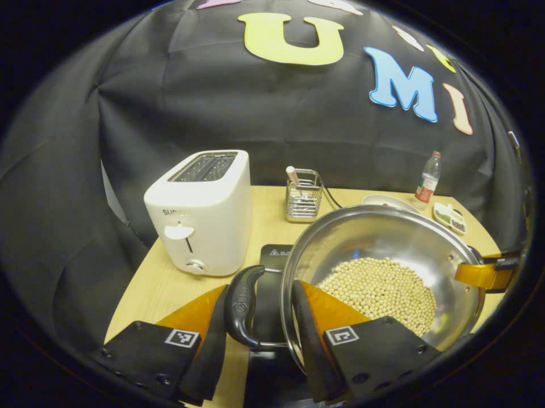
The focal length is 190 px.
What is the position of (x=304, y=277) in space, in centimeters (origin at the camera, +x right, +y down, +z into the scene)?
(3.6, 9.2, 18.4)

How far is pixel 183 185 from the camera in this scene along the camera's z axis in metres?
0.202

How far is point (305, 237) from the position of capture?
182 millimetres

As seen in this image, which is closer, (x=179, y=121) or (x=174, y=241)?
(x=174, y=241)

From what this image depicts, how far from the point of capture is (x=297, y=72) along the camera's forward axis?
39.3 centimetres

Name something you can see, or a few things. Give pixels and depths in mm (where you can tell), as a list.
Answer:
- white toaster (198, 212): 188 mm
- steel pot (383, 249): 234 mm
- black induction cooktop (275, 255): 270 mm
- wire holder (302, 196)

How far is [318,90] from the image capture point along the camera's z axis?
42.8cm

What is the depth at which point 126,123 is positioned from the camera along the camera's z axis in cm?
39.2

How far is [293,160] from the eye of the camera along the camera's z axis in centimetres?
54.7

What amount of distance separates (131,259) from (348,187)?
2.858 feet

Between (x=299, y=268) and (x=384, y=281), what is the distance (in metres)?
0.132

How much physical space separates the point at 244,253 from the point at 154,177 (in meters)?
0.460

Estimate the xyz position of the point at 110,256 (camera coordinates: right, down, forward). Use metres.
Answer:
(-0.529, 0.200, 0.396)

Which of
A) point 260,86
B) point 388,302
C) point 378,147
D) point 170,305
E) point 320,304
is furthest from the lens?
point 378,147

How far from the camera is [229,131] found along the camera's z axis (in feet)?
1.570

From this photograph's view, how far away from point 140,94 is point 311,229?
0.640m

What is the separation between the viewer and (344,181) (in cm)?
60.4

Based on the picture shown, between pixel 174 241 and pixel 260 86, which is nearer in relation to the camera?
pixel 174 241
